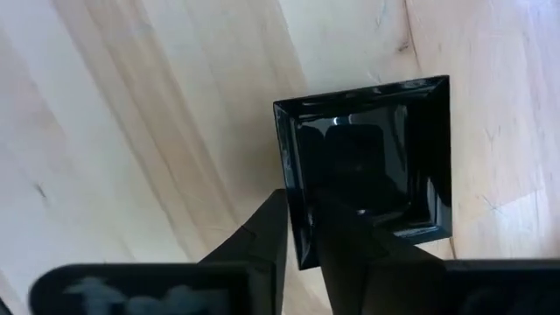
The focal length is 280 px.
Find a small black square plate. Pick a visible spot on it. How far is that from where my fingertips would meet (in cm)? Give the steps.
Where the fingertips would meet: pixel (306, 206), depth ≈ 10.9 cm
Small black square plate: pixel (364, 136), depth ≈ 10.2 cm
Forward = object depth - fingertip depth = 10.2 - 10.9 = -0.7 cm
Right of the fingertips ≈ 2.0 cm
Down from the fingertips ≈ -2.6 cm
Total distance = sqrt(forward^2 + right^2 + down^2) = sqrt((-0.7)^2 + 2.0^2 + (-2.6)^2) = 3.4 cm
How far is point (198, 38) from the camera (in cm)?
9.7
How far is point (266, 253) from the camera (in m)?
0.061
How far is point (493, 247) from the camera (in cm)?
13.0
